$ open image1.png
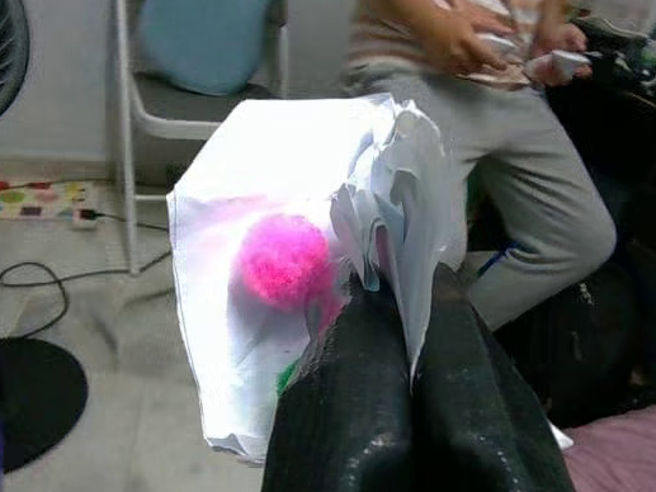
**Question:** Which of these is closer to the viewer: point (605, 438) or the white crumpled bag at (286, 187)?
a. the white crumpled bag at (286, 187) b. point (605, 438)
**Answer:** a.

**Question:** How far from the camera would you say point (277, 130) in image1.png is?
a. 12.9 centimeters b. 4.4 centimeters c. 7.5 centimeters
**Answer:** a.

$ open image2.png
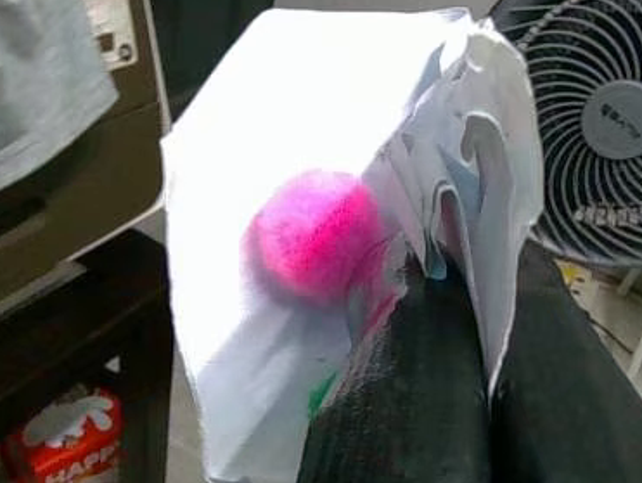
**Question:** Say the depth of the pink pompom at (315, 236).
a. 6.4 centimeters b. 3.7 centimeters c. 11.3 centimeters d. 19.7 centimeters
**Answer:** c.

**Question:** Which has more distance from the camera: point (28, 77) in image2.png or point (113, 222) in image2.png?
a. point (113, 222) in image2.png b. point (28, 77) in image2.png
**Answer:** a.

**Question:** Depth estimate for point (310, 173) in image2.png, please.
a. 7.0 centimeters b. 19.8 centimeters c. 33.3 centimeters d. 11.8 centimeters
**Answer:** d.

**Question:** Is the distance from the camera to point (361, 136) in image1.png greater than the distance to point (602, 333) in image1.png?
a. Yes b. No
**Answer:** b.

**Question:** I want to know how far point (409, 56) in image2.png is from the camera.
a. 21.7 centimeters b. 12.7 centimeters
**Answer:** b.

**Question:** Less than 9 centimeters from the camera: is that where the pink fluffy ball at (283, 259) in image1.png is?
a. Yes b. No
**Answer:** b.

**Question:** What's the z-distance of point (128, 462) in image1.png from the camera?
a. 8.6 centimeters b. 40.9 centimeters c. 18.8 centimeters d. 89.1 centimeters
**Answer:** d.

